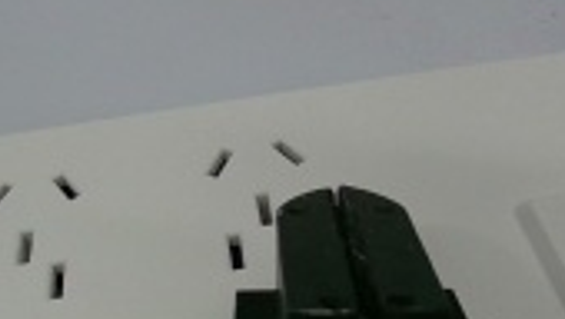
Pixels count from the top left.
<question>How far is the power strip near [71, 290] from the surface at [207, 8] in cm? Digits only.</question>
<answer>13.1</answer>
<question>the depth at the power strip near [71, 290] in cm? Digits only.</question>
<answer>12.1</answer>
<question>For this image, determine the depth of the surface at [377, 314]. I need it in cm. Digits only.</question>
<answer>7.5</answer>
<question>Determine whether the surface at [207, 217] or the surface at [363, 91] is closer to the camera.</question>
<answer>surface at [207, 217]</answer>
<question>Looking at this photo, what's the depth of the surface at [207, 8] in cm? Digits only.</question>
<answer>23.1</answer>
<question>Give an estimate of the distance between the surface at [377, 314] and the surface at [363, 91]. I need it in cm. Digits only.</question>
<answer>8.6</answer>
